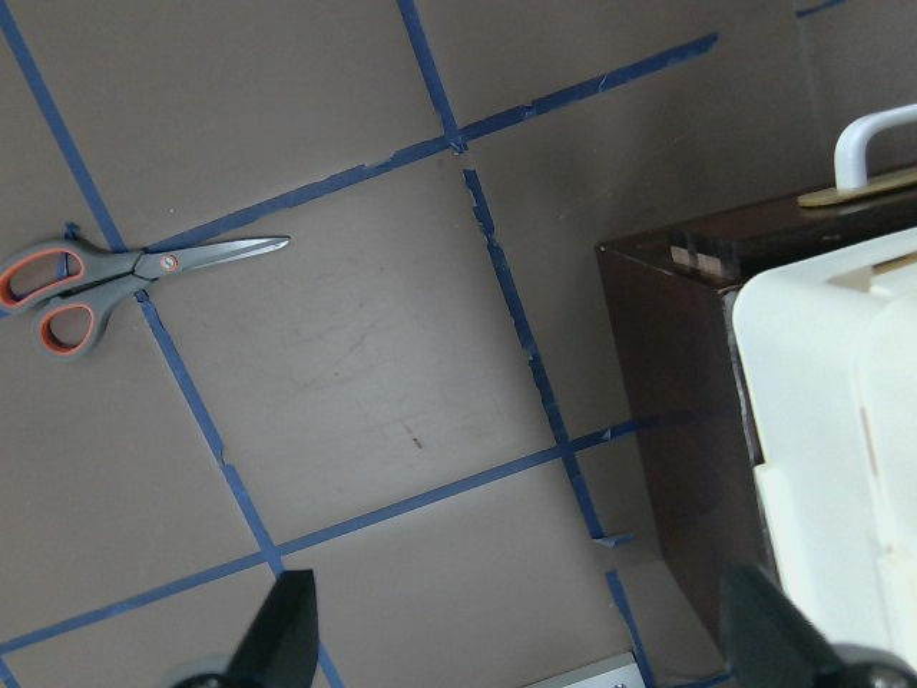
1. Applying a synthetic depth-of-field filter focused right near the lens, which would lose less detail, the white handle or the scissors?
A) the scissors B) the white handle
B) the white handle
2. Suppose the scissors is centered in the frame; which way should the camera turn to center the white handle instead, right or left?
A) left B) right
B) right
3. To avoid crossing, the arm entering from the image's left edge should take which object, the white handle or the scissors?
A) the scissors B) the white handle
A) the scissors
